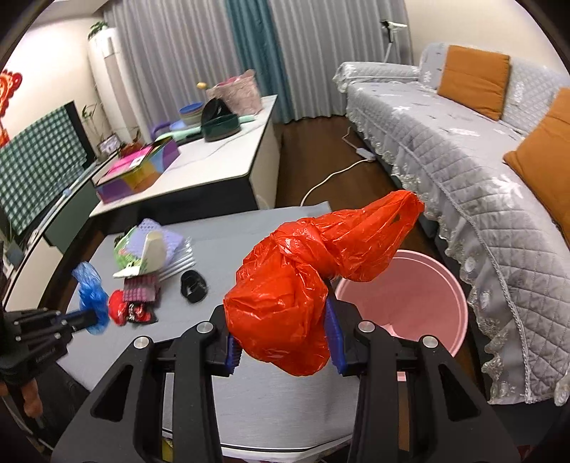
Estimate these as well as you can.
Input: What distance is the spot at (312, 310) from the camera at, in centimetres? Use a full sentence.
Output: The spot at (312, 310) appears at a camera distance of 8.8 cm.
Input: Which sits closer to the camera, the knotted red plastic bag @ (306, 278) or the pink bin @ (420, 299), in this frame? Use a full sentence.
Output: Comparing the knotted red plastic bag @ (306, 278) and the pink bin @ (420, 299), the smaller distance from the camera belongs to the knotted red plastic bag.
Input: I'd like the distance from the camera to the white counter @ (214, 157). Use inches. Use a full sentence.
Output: The white counter @ (214, 157) has a depth from the camera of 21.5 in.
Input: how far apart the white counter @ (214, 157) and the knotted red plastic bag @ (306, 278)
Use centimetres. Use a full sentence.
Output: The segment joining the white counter @ (214, 157) and the knotted red plastic bag @ (306, 278) has a length of 54.2 cm.
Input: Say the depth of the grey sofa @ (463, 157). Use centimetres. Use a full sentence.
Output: Looking through the camera, the grey sofa @ (463, 157) is about 37.4 cm away.
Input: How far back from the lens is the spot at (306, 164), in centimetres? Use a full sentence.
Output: Along the camera's viewing axis, the spot at (306, 164) is 127.3 cm out.
